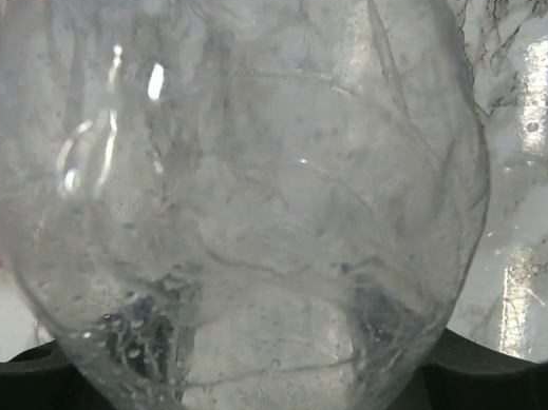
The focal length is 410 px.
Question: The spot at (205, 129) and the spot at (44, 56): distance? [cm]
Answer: Around 17.7 centimetres.

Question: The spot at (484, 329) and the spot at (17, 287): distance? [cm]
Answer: Around 40.3 centimetres.

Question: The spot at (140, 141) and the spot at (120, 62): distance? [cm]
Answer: Around 7.5 centimetres.

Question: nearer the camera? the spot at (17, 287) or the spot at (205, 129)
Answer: The spot at (205, 129).

